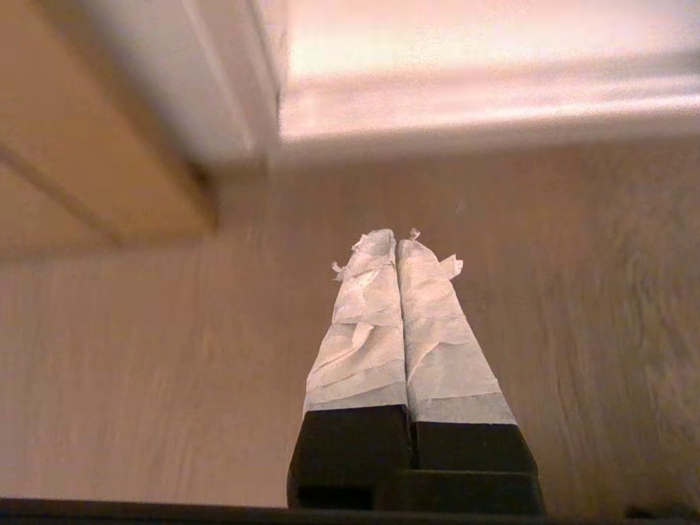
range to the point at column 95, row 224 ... 67.2 centimeters.
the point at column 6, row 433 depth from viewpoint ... 67.2 centimeters.
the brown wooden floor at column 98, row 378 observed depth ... 69.2 centimeters.
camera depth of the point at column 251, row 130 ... 70.3 centimeters.
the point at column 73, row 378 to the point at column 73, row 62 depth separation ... 29.5 centimeters.
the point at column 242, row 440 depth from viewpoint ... 65.6 centimeters.
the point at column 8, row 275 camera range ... 75.1 centimeters.
